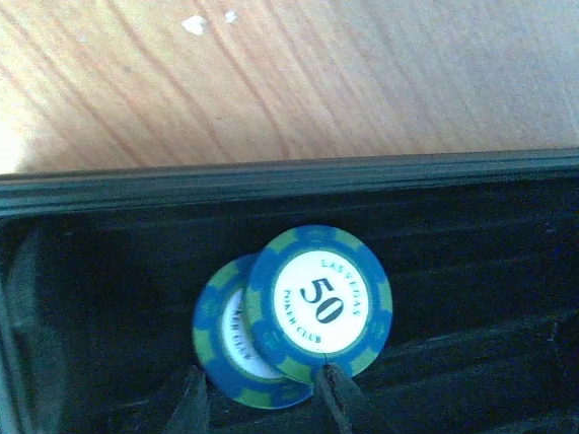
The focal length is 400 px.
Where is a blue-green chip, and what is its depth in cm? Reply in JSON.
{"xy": [235, 367], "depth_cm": 10.0}
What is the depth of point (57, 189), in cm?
6.6
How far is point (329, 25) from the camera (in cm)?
10.4
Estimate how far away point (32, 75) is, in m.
0.088
